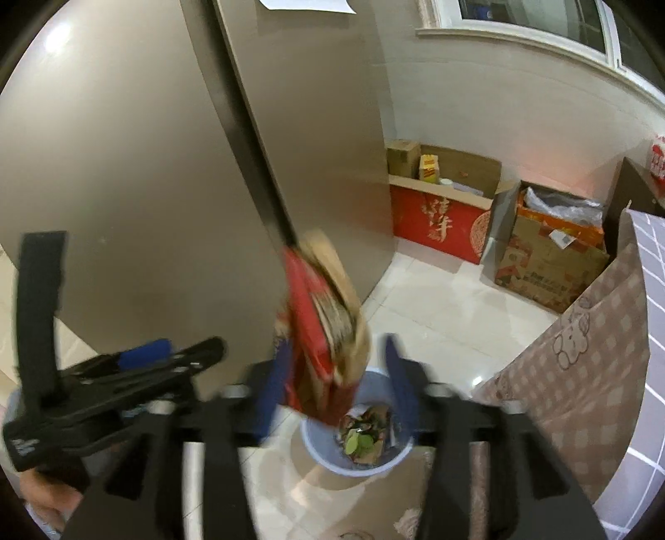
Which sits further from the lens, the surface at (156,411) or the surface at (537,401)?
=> the surface at (537,401)
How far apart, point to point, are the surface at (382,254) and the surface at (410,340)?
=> 34.3 centimeters
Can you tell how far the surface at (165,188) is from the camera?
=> 29.8 centimeters
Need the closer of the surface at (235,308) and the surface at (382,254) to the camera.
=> the surface at (235,308)
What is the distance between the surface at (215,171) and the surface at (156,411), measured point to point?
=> 38.8 centimeters
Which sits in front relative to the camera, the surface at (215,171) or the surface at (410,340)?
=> the surface at (215,171)
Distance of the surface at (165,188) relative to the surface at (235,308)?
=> 28.5 centimeters
